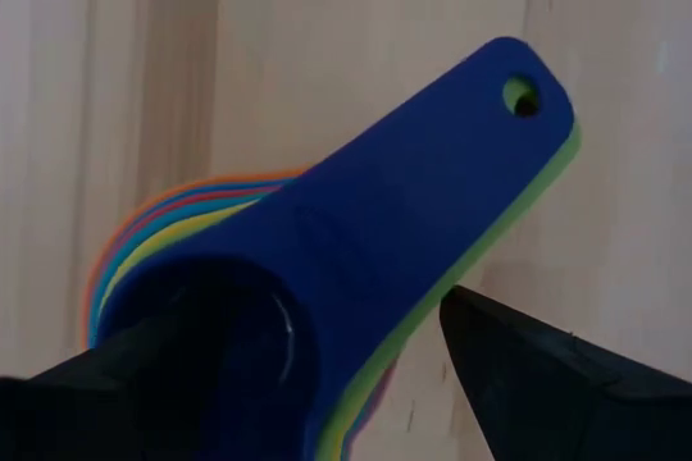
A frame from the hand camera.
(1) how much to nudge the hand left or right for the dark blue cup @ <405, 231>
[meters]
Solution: 0.011 to the right
